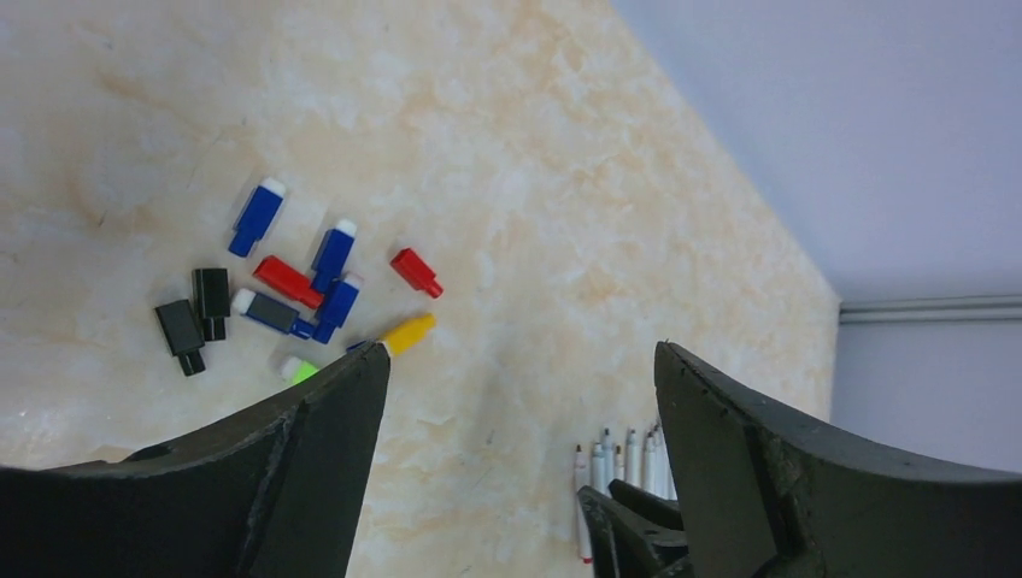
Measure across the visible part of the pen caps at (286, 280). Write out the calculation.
Real size ≈ 3.4 cm
Endpoints: (260, 263), (321, 303)
Apparent size = √((321 − 260)² + (303 − 263)²) = 73 px
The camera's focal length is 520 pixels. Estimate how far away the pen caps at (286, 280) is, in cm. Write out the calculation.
Depth = focal length × real size / apparent size = 520 × 3.4 / 73 = 24.2 cm
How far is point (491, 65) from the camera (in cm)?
36.8
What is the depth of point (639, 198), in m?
0.474
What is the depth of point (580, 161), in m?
0.424
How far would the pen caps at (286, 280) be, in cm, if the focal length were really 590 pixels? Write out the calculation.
Depth = focal length × real size / apparent size = 590 × 3.4 / 73 = 27.5 cm
